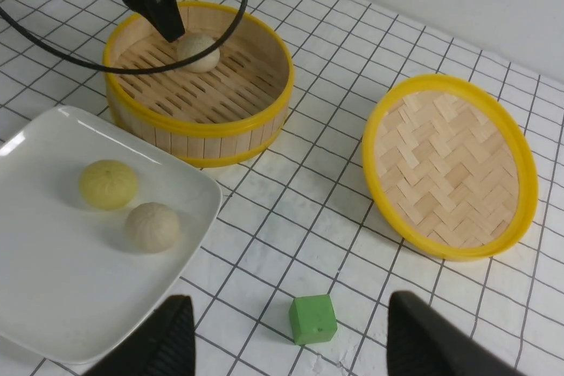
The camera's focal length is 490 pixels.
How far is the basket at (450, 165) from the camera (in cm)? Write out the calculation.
Actual span ≈ 22.2 cm
Edges: (405, 81), (492, 255)
Span in pixels = √((492 - 405)² + (255 - 81)²) = 195 px
Depth = focal length · actual span / span in pixels = 490 · 22.2 / 195 = 55.8 cm
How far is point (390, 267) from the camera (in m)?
0.528
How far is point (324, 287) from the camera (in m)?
0.502
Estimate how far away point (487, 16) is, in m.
0.752
